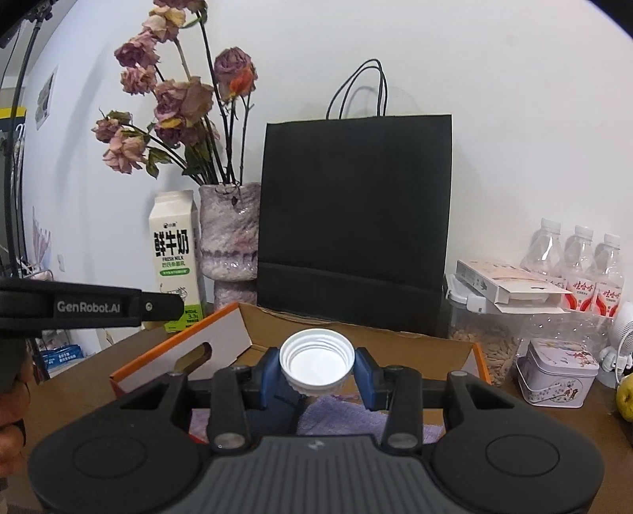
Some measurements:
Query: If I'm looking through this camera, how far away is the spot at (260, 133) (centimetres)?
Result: 47.7 cm.
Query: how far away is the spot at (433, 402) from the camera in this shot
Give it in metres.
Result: 0.092 m.
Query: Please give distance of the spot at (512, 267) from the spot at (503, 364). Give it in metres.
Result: 0.140 m.
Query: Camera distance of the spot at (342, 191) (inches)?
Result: 13.5 in.
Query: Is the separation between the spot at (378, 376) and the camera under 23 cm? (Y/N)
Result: Y.
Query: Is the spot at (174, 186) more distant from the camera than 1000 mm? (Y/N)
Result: N.
